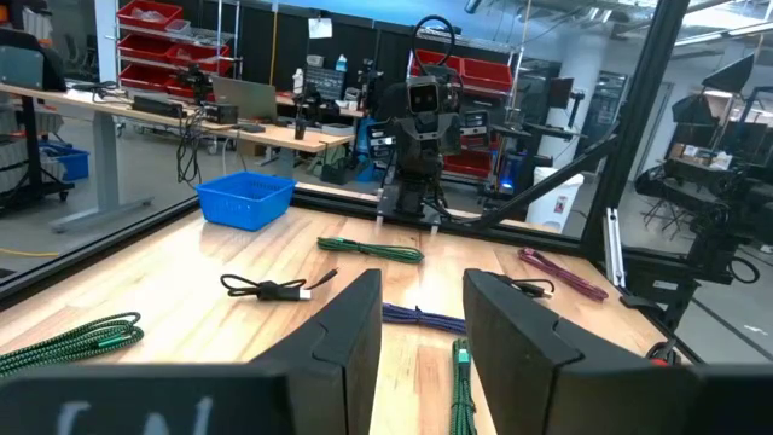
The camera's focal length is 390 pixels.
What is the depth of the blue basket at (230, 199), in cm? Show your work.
Real size: about 15.2 cm
Edge pixels: (196, 190), (286, 208)
Size in pixels = sqrt((286 - 196)^2 + (208 - 190)^2) = 92 px
Depth = focal length * real size / size in pixels = 390 * 15.2 / 92 = 64.4 cm
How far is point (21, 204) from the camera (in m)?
2.427
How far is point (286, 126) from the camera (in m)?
2.266
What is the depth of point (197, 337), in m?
0.367
